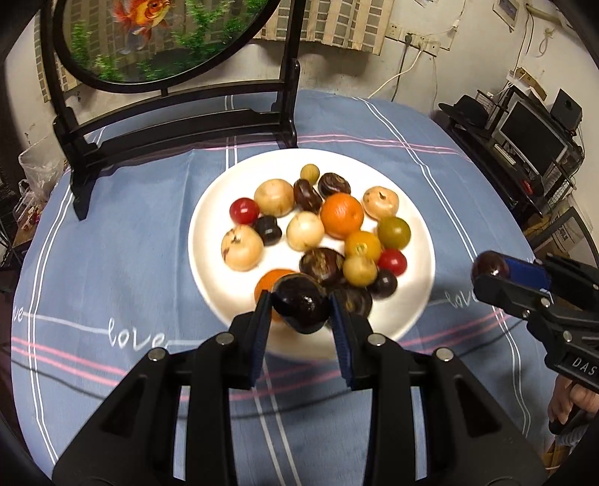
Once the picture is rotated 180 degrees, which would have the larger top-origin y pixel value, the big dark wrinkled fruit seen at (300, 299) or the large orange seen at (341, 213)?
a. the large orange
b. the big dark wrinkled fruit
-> a
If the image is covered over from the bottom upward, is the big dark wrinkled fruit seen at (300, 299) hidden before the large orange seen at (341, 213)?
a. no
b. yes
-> b
